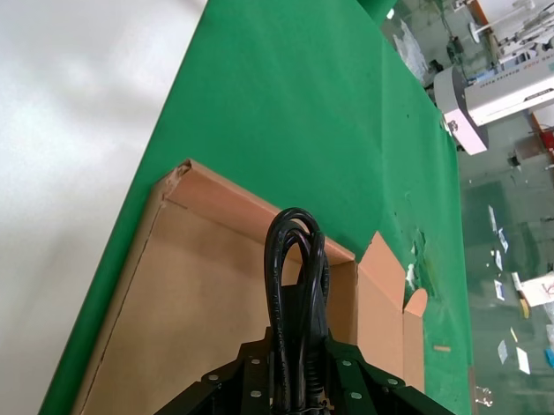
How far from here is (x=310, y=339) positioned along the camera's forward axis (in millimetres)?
133

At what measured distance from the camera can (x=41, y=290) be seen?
0.597 feet

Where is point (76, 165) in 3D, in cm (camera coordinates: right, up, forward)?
(-12.1, 2.6, 20.9)

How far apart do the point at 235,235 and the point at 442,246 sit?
423 mm

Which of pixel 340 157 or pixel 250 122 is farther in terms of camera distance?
pixel 340 157

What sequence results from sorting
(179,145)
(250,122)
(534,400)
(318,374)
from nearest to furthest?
(318,374), (179,145), (250,122), (534,400)

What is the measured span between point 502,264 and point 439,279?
3.291m

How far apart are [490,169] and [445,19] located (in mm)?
1766

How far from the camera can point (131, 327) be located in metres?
0.210

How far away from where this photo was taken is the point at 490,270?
2972mm

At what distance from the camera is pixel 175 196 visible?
0.241m

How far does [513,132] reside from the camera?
15.713 feet

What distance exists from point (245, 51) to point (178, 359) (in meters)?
0.288

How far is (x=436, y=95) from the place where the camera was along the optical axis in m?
2.691

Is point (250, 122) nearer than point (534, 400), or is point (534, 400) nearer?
point (250, 122)

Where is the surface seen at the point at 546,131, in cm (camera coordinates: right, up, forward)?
(408.9, 115.2, 516.0)

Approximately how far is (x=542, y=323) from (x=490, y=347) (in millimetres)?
1366

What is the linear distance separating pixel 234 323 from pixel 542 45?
537.0cm

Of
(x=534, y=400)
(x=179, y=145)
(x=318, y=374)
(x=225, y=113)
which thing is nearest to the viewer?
(x=318, y=374)

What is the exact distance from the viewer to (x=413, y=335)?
1.432 feet

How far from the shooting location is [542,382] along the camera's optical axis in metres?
3.012

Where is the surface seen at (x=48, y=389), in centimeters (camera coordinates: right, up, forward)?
(-11.7, -9.3, 17.5)

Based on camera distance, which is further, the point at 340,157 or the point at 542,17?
the point at 542,17
